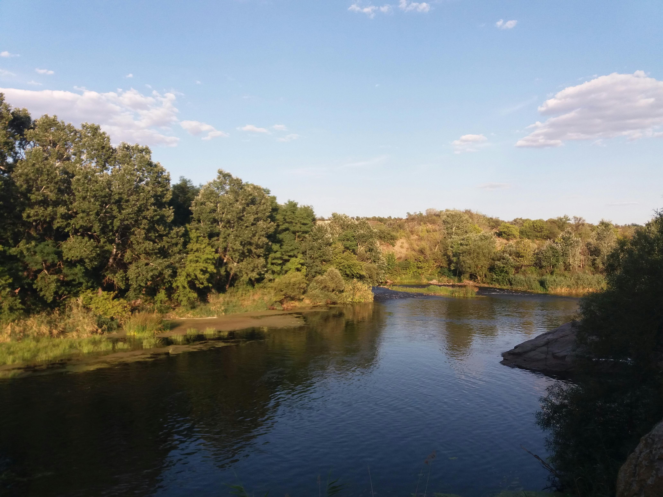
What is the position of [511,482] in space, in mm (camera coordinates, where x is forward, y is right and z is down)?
(14766, 5884, 7633)

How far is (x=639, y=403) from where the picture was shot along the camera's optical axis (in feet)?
44.1

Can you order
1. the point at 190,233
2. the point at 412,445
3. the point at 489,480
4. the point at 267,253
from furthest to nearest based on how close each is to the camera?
the point at 267,253
the point at 190,233
the point at 412,445
the point at 489,480

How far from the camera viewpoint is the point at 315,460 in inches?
648

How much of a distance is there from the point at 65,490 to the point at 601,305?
19198mm

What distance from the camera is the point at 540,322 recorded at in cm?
4481

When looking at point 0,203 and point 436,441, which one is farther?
point 0,203

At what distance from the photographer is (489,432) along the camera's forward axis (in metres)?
18.8

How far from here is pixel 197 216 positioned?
1913 inches

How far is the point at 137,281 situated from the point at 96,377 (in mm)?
13007

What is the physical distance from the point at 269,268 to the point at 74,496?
43.6 m

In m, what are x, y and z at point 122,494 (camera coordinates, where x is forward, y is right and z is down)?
(13.95, -6.45, 7.57)

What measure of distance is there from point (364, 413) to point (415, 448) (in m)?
4.21

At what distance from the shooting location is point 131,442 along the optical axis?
17609 millimetres

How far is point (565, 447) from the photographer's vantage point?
560 inches

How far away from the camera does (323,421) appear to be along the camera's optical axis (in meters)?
20.2

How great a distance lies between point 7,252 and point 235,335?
17.3m

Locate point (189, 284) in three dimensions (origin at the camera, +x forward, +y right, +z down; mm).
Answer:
(47344, -14818, 3753)

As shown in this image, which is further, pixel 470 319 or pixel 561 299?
pixel 561 299

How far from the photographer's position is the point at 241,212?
51.0m

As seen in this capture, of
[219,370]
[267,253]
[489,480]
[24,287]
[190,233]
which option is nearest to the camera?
[489,480]

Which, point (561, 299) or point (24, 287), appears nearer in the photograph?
point (24, 287)

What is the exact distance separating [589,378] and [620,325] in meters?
2.13
